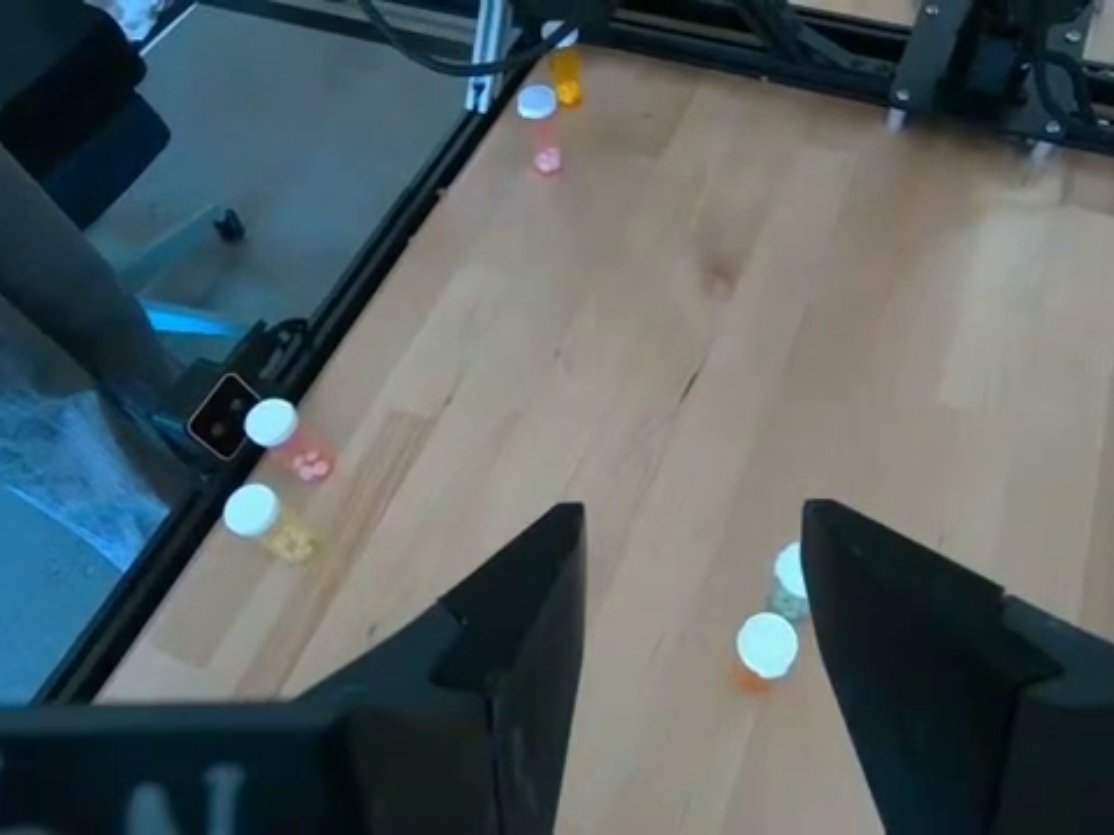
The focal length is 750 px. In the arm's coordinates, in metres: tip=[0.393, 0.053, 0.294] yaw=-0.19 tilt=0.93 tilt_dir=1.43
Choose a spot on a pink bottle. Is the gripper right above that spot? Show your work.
Pink bottle: pixel (275, 430)
Spot straight below the gripper: (688, 775)
Offset right in the picture ≈ -0.222 m
Offset up in the picture ≈ 0.166 m
Picture right, in the arm's axes = (cos(yaw), sin(yaw)) = (cos(-0.19), sin(-0.19)) = (0.982, -0.189)
Picture up, in the arm's axes = (-sin(yaw), cos(yaw)) = (0.189, 0.982)
Move = offset right * picture right + offset up * picture up = -0.222 * (0.982, -0.189) + 0.166 * (0.189, 0.982) = (-0.187, 0.205) m
Goal = tip + move = (0.393, 0.053) + (-0.187, 0.205) = (0.206, 0.258) m
Distance to move = sqrt((-0.187)^2 + 0.205^2) = 0.277 m
Lined up (within 0.02 m)? 0.277 >= 0.02, so no
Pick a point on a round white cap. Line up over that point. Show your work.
Round white cap: pixel (769, 636)
Spot straight below the gripper: (688, 775)
Offset right in the picture ≈ 0.037 m
Offset up in the picture ≈ 0.050 m
Picture right, in the arm's axes = (cos(yaw), sin(yaw)) = (cos(-0.19), sin(-0.19)) = (0.982, -0.189)
Picture up, in the arm's axes = (-sin(yaw), cos(yaw)) = (0.189, 0.982)
Move = offset right * picture right + offset up * picture up = 0.037 * (0.982, -0.189) + 0.050 * (0.189, 0.982) = (0.046, 0.042) m
Goal = tip + move = (0.393, 0.053) + (0.046, 0.042) = (0.439, 0.095) m
Distance to move = sqrt(0.046^2 + 0.042^2) = 0.062 m
Already lined up (within 0.02 m)? 0.062 >= 0.02, so no
